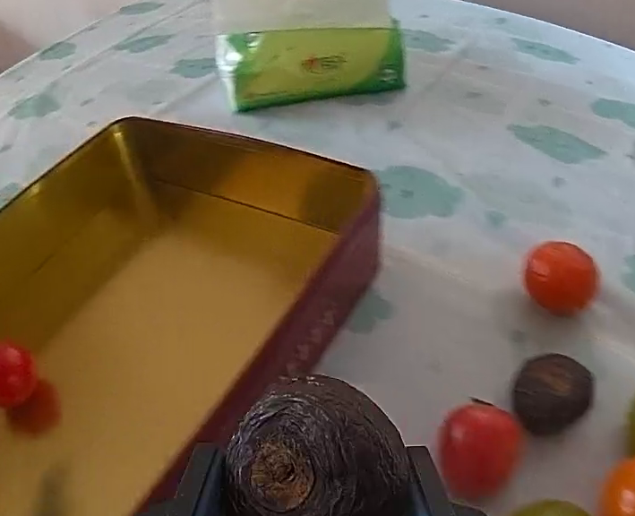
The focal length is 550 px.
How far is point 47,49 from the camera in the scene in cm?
58.7

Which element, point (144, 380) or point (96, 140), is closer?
point (144, 380)

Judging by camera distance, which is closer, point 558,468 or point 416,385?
point 558,468

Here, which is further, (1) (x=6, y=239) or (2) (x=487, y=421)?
(1) (x=6, y=239)

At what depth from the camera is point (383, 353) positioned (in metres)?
0.242

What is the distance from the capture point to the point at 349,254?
0.230 metres

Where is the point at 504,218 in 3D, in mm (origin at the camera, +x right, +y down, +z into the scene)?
(107, -24, 303)

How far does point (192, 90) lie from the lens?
44.3cm

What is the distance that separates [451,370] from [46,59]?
1.877 feet

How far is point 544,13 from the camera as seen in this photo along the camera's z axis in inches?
28.61

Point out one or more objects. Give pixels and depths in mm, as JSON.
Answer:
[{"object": "red tomato", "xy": [478, 450], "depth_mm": 179}, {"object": "gold tin", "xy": [350, 293], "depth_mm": 246}, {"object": "orange-red tomato", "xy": [561, 277], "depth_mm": 237}, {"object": "dark wrinkled fruit", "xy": [317, 472], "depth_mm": 99}, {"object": "tissue pack", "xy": [313, 55], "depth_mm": 383}]

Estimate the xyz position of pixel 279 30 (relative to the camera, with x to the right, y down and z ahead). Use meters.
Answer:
(-0.026, -0.166, 0.377)

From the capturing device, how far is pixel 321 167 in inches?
10.57

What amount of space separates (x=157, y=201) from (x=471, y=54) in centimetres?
31.6

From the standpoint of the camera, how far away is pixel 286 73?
38.8 centimetres

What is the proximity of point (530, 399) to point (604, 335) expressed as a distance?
0.072 meters

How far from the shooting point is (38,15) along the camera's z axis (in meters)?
1.473

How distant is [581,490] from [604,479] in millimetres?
12
